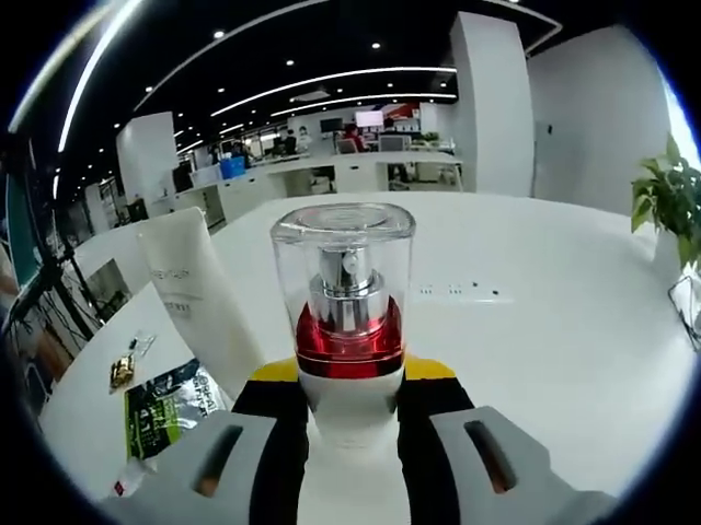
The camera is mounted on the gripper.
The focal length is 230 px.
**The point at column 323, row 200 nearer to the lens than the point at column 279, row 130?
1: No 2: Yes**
2

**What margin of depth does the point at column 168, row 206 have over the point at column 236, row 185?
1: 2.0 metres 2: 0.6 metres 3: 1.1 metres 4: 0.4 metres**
2

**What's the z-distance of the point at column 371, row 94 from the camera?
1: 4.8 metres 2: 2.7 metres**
1

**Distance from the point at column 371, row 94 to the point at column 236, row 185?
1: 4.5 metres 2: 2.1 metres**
1

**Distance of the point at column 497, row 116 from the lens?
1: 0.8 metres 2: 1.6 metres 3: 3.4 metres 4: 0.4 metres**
2

